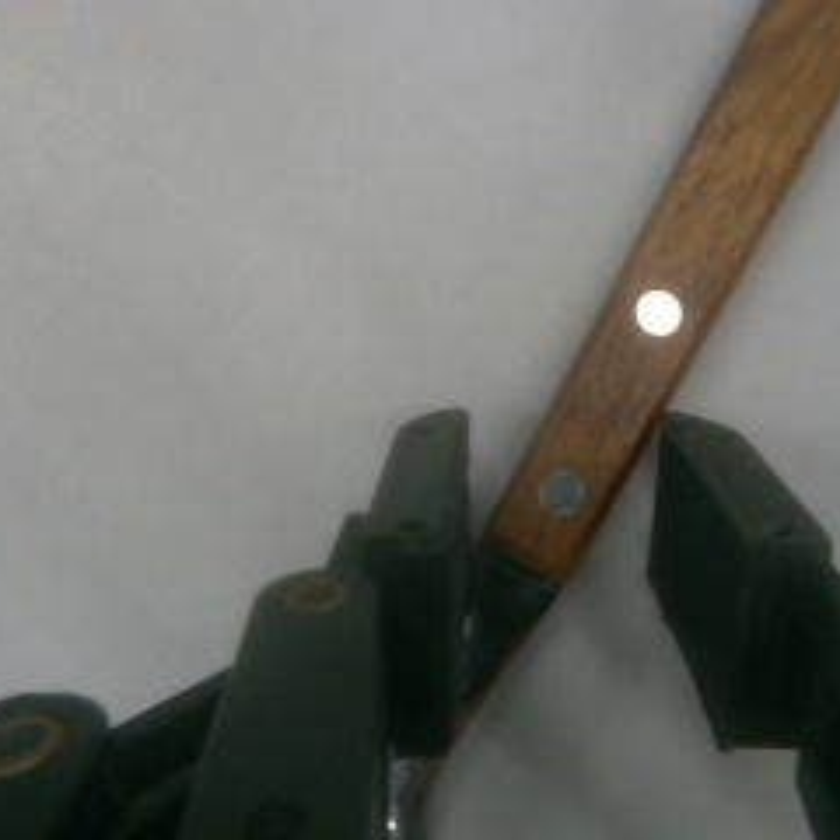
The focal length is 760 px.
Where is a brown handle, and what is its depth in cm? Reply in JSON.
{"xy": [810, 36], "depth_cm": 8.4}
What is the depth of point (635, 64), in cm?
11.4
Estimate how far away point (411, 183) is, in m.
0.12
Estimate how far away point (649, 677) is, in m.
0.11
